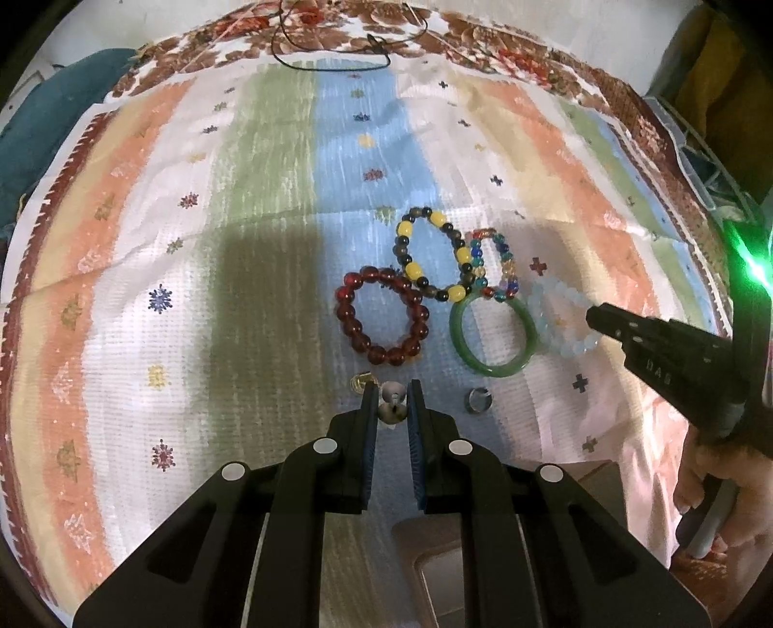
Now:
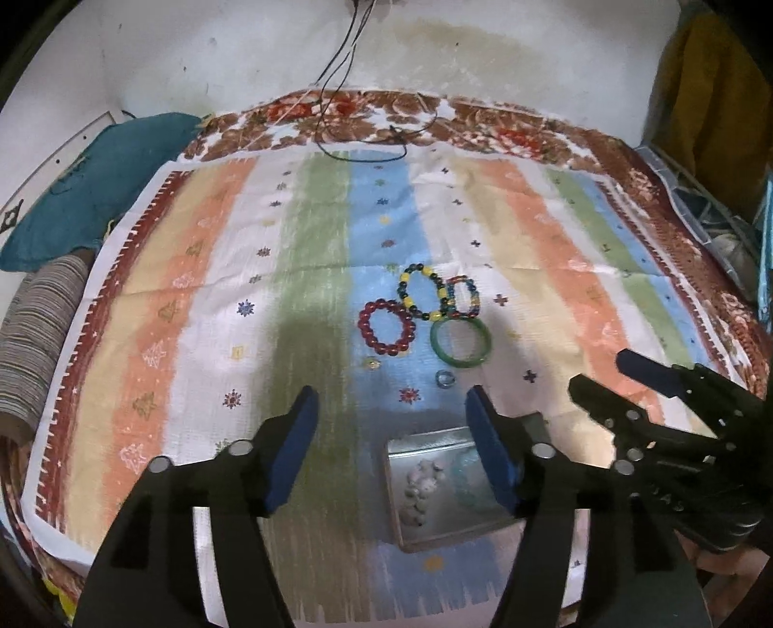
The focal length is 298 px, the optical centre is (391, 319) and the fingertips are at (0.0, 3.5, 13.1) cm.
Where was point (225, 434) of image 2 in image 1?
[166, 511]
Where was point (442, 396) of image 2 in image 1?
[476, 428]
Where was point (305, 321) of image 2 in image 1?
[250, 314]
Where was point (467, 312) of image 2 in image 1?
[501, 286]
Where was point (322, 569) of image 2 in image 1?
out of view
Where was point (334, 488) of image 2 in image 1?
[334, 578]
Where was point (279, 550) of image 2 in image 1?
out of view
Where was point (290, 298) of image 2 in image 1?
[224, 274]
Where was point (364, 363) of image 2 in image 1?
[352, 384]
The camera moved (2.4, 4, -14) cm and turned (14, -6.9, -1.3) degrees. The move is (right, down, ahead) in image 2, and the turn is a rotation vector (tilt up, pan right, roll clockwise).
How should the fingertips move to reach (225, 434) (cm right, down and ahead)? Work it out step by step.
In image 1: (166, 511)
Lens distortion: too large to triangulate
Depth ≈ 24.9 cm
Right of the camera ≈ -16.7 cm
Down from the camera ≈ 11.6 cm
Offset = (right, down, depth) − fingertips = (-16.7, 11.6, 24.9) − (0.0, 3.5, 13.1) = (-16.7, 8.1, 11.8) cm
If I closed now, would that point be between the fingertips? no
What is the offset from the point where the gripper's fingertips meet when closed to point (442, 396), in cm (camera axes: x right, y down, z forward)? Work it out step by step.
In image 1: (476, 428)
Lens distortion: small
Without the rotation = (476, 428) rotated by (-14, 6.9, 1.3) degrees = (528, 532)
Shift in y = 532 − 396 = 136 px
Pixels from centre = 532 − 319 = 213 px
Depth = (focal length × move down − pixels from centre × move ahead) ÷ shift = (298 × 4 − 213 × (-14)) ÷ 136 = (1192 − (-2982)) ÷ 136 = 4174 ÷ 136 = 30.7 cm
Right of the camera ≈ 5.4 cm
Down from the camera ≈ 8.2 cm
Offset = (right, down, depth) − fingertips = (5.4, 8.2, 30.7) − (0.0, 3.5, 13.1) = (5.4, 4.7, 17.6) cm
If I closed now, would that point be between the fingertips? no
